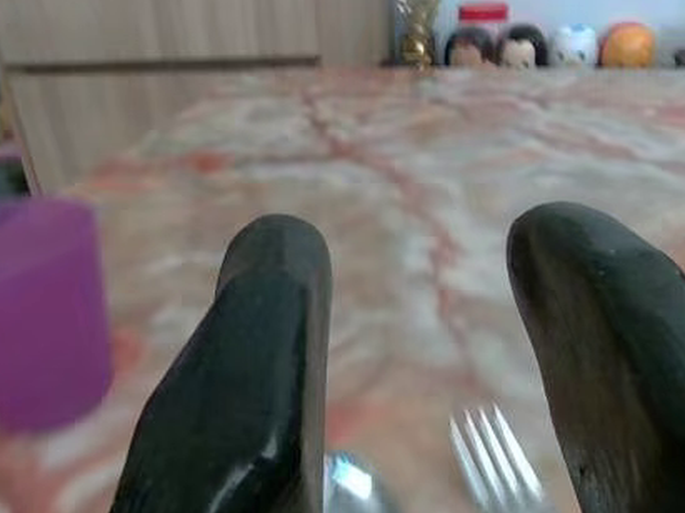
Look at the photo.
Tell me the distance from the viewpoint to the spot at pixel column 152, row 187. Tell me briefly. 53.1 cm from the camera.
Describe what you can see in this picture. Two dark gripper fingers reach over a marbled red and white surface with a fork, another shiny metal item and a purple cup-like object on it, while a row of small figures and a wooden cabinet appear in the background.
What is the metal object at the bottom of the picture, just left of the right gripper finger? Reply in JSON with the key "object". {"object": "fork"}
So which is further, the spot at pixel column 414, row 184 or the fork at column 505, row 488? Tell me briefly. the spot at pixel column 414, row 184
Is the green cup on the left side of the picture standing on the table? The cup-like object on the left is purple, not green, and it appears to be on the table.
